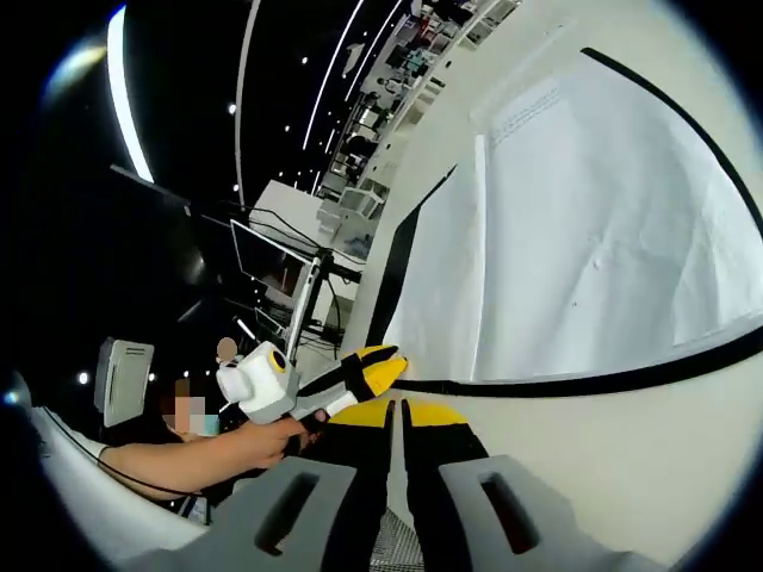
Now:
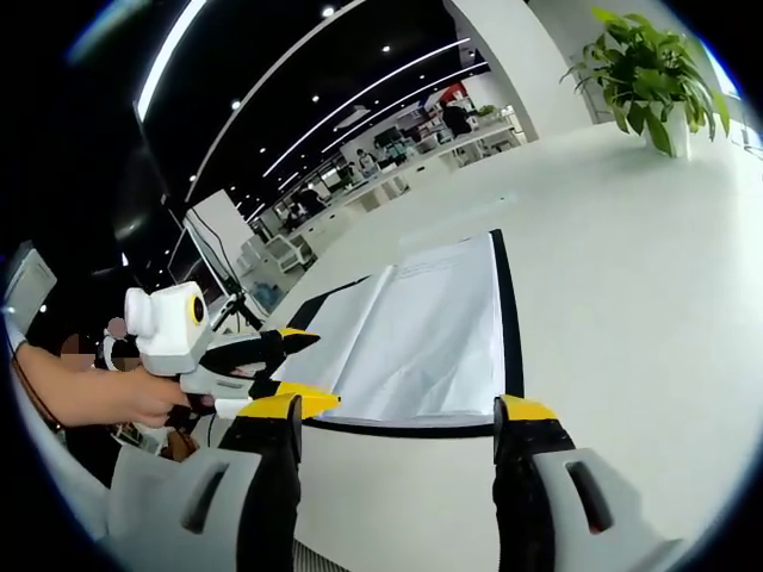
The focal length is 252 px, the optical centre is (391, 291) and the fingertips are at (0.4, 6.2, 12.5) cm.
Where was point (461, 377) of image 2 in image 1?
[721, 241]
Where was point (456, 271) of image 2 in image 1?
[572, 98]
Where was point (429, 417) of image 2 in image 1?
[700, 340]
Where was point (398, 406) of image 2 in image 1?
[621, 334]
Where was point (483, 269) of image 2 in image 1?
[609, 80]
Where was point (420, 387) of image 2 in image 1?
[648, 284]
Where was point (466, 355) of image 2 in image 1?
[701, 188]
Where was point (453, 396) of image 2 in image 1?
[729, 286]
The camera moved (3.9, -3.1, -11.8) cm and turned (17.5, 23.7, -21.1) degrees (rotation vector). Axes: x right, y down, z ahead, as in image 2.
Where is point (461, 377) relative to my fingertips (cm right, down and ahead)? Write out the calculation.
In image 1: (721, 241)
Lens distortion: too large to triangulate
Depth ~ 18.4 cm
Right of the camera ~ 5.4 cm
Down from the camera ~ 6.7 cm
From the fingertips = (right, down, depth) - fingertips = (5.4, 6.7, 18.4) - (0.4, 6.2, 12.5) = (5.0, 0.5, 5.9) cm
If I closed now, would that point be between the fingertips? no
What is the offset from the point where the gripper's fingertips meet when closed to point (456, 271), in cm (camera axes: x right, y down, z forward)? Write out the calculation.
In image 1: (572, 98)
Lens distortion: too large to triangulate
Depth ~ 33.4 cm
Right of the camera ~ 8.7 cm
Down from the camera ~ -2.8 cm
From the fingertips = (right, down, depth) - fingertips = (8.7, -2.8, 33.4) - (0.4, 6.2, 12.5) = (8.3, -9.0, 20.9) cm
If I closed now, would that point be between the fingertips? no
